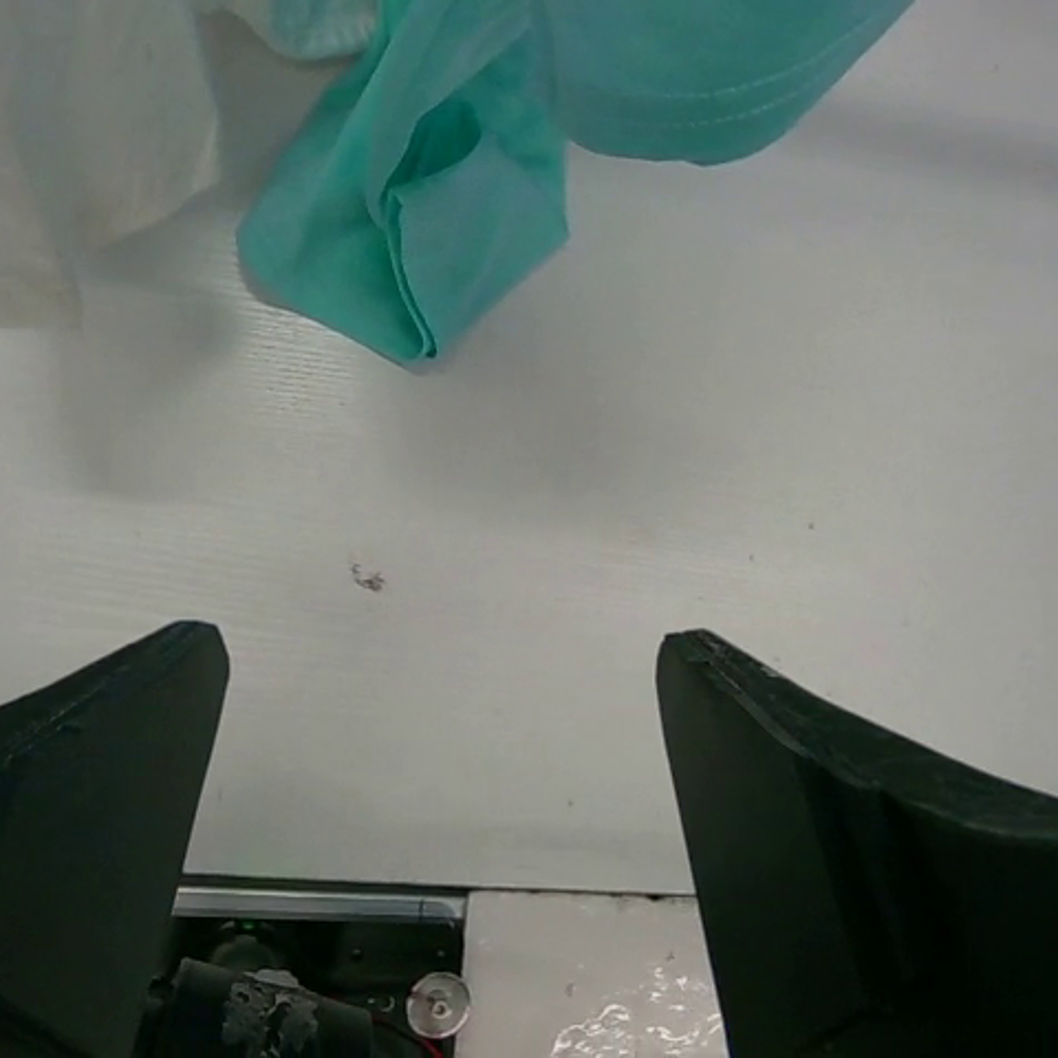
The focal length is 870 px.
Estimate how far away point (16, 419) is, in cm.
37.8
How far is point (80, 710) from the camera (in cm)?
9.9
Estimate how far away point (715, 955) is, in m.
0.12
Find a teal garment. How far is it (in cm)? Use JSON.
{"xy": [413, 203], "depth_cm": 34.6}
